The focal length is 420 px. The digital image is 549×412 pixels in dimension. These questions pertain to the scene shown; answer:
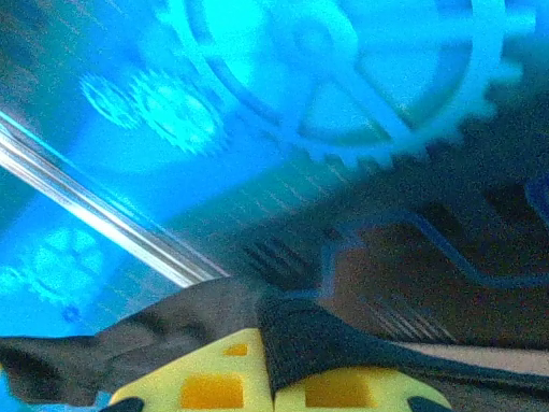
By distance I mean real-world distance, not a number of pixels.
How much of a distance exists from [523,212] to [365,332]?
448mm

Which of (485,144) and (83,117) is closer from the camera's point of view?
(485,144)

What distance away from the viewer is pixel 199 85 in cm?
41.6

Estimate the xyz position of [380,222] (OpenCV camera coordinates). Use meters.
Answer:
(0.119, 0.018, 0.474)

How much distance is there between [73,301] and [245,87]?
0.574 meters

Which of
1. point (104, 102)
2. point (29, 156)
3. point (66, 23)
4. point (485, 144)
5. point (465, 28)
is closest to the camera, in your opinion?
point (465, 28)

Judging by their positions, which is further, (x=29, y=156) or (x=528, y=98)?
(x=29, y=156)

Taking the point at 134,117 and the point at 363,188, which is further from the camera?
the point at 134,117

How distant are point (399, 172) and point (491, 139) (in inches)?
3.60

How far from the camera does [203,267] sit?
0.858 meters

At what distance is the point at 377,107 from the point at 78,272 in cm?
65.0

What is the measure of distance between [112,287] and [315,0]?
2.237ft

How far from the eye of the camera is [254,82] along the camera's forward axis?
1.250 ft

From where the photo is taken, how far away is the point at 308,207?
0.512 metres

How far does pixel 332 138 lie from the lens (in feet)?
1.308

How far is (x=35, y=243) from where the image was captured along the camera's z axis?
2.434 ft

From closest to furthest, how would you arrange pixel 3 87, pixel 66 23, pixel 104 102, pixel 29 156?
pixel 66 23 < pixel 104 102 < pixel 3 87 < pixel 29 156

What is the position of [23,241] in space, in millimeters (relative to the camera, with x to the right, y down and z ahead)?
(-443, 62, 732)

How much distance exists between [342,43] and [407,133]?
9.8 centimetres

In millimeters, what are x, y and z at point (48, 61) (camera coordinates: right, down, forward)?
(-268, -171, 488)

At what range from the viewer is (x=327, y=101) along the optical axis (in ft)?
1.196

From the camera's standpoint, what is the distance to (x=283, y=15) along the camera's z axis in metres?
0.312

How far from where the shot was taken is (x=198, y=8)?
338 mm
